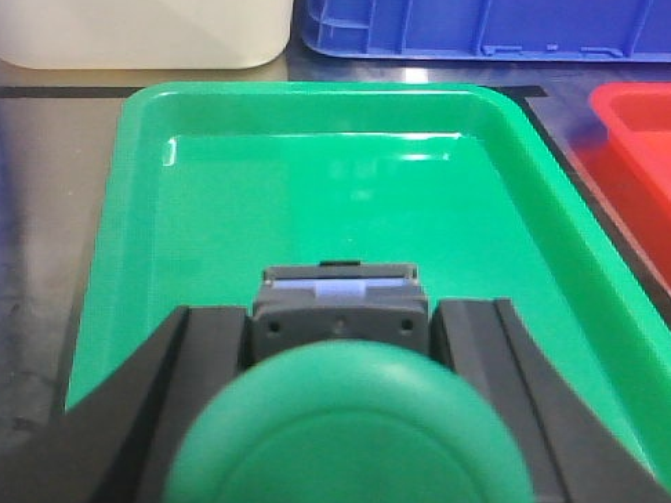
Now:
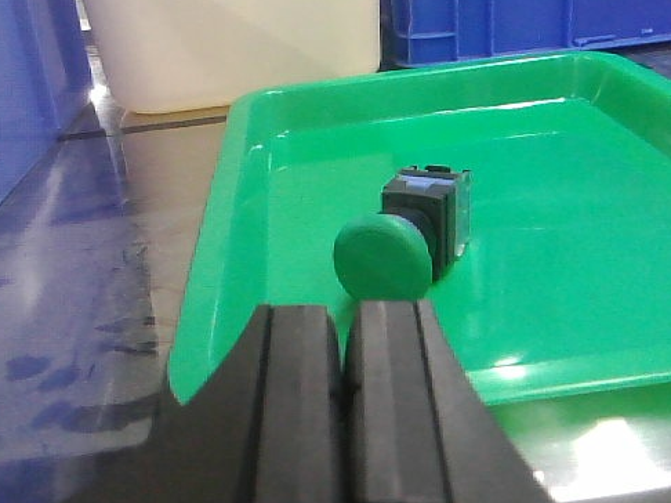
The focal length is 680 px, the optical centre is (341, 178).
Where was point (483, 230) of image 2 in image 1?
hidden
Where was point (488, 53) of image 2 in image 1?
[397, 50]
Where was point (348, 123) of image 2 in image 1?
[245, 133]
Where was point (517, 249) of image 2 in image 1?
hidden
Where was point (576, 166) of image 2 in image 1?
[453, 245]
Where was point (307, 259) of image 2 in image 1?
hidden
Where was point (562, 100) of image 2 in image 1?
[457, 135]
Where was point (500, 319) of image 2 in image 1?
hidden
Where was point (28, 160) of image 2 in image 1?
out of view
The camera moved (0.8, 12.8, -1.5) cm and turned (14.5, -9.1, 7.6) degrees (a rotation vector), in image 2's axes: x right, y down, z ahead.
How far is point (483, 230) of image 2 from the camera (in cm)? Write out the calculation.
Same point in image 1: hidden, so can't triangulate
Depth by eye ~ 31.9 cm
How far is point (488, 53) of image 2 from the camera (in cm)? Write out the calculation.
Same point in image 1: (397, 50)
Lens distortion: small
Corrected for the turn = (397, 50) rotated by (-14.5, 9.1, -7.6) degrees = (500, 209)
Parallax in y = 209 - 53 = 156 px
Pixels from centre = 209 - 178 = 31 px
Depth = (focal length * move down - pixels from centre * move ahead) / parallax = (680 * 12.8 - 31 * (-1.5)) / 156 = (8704 - (-46.5)) / 156 = 8750.5 / 156 = 56.1 cm
